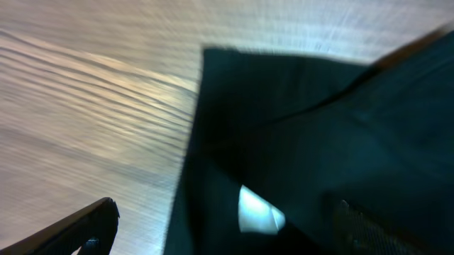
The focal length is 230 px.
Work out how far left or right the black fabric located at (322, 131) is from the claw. Around 2.7 inches to the right.
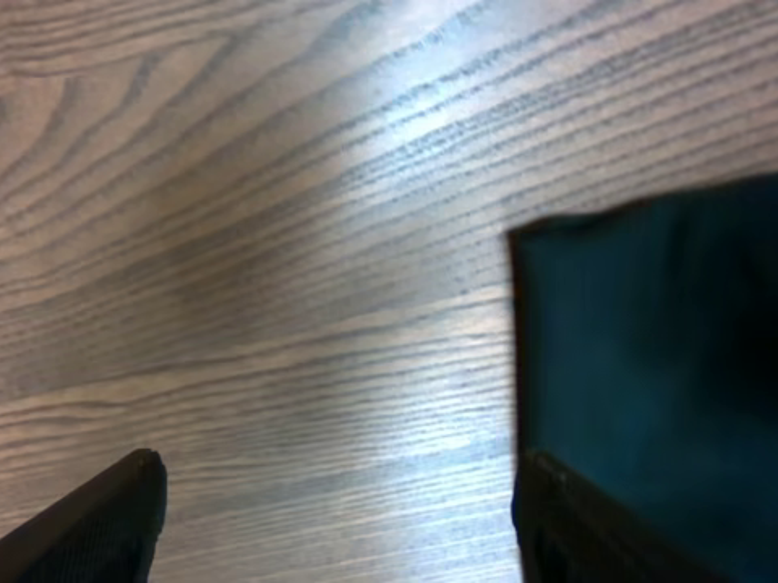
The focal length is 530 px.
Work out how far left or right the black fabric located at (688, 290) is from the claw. Around 5.7 inches to the right.
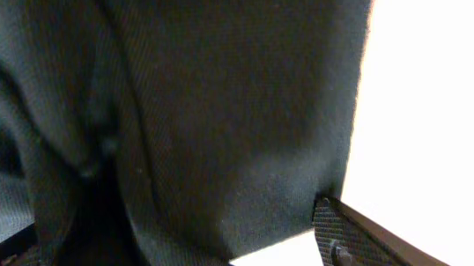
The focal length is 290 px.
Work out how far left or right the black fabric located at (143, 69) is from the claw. Around 0.6 inches to the left.
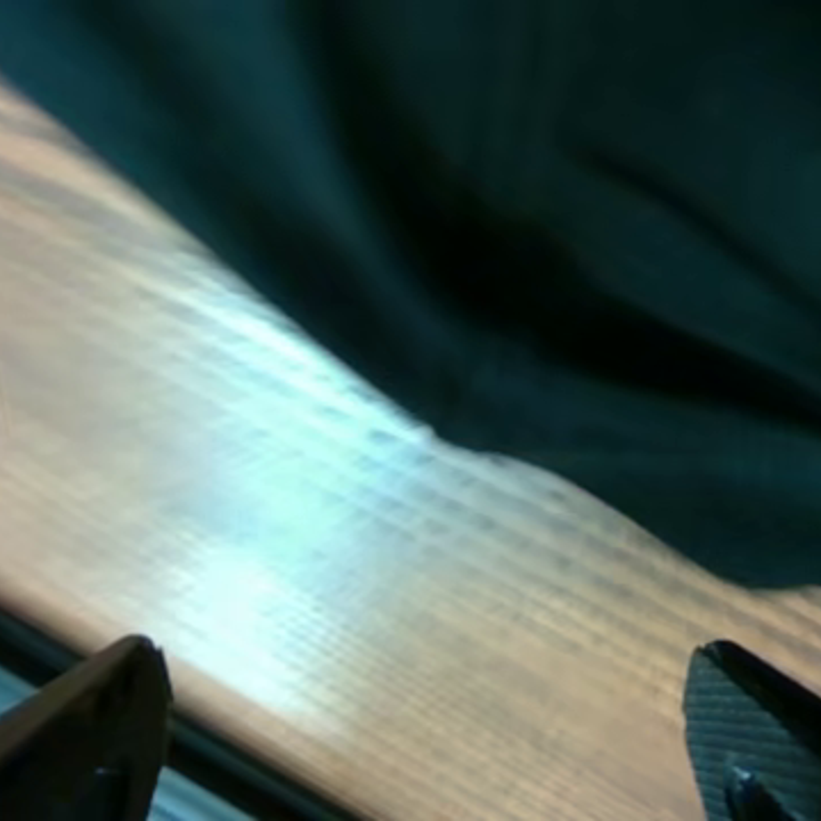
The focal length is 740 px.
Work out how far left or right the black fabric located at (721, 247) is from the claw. Around 1.9 inches to the right.
